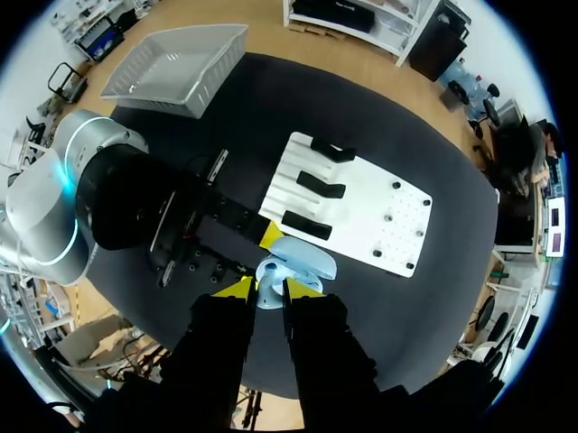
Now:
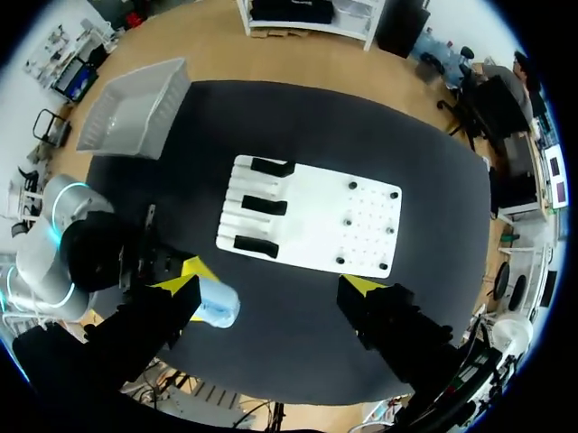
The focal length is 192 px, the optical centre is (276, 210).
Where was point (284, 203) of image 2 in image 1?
[343, 186]
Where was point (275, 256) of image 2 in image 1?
[325, 237]
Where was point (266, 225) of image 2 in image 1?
[315, 206]
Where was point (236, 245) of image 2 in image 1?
[284, 221]
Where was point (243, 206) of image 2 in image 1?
[298, 181]
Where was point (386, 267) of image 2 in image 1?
[412, 267]
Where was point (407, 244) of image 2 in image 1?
[430, 250]
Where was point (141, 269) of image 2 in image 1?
[189, 227]
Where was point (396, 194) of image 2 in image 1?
[428, 202]
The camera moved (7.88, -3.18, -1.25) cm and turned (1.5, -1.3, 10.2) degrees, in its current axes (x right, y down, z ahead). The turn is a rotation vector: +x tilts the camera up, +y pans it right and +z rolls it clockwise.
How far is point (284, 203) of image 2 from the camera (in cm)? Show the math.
In image 1: (343, 186)
Lens distortion: small
With the camera's turn undone = (343, 186) rotated by (-1.5, 1.3, -10.2) degrees = (343, 179)
Shift in x = 343 − 284 = 59 px
Pixels from centre = 343 − 276 = 67 px
Depth = (focal length × move right − pixels from centre × move ahead) / shift = (192 × 7.88 − 67 × (-1.25)) / 59 = (1512.96 − (-83.75)) / 59 = 1596.71 / 59 = 27.1 cm
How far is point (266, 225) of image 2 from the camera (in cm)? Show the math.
In image 1: (315, 206)
Lens distortion: small
With the camera's turn undone = (315, 206) rotated by (-1.5, 1.3, -10.2) degrees = (319, 204)
Shift in x = 319 − 266 = 53 px
Pixels from centre = 319 − 276 = 43 px
Depth = (focal length × move right − pixels from centre × move ahead) / shift = (192 × 7.88 − 43 × (-1.25)) / 53 = (1512.96 − (-53.75)) / 53 = 1566.71 / 53 = 29.6 cm
